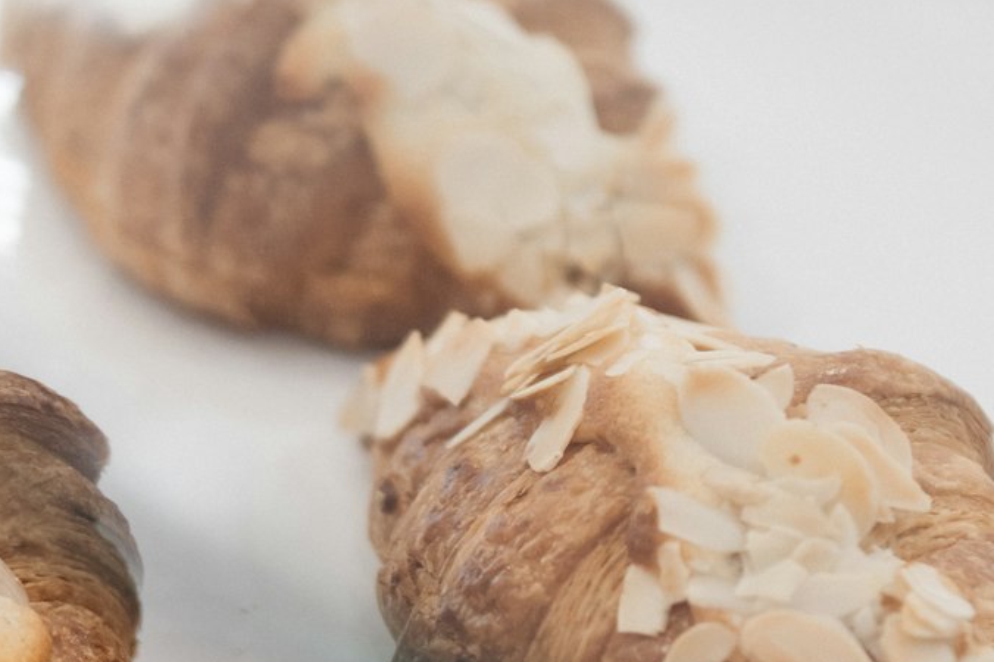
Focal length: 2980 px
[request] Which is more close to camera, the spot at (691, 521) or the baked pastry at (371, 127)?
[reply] the spot at (691, 521)
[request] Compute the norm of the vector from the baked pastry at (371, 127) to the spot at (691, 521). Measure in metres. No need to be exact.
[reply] approximately 0.14m
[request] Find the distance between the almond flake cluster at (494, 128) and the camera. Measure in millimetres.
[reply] approximately 507mm
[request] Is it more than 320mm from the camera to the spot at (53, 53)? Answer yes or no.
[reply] yes
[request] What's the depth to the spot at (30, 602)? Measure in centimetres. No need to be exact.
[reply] approximately 45cm
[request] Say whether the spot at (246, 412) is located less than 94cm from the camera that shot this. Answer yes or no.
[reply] yes
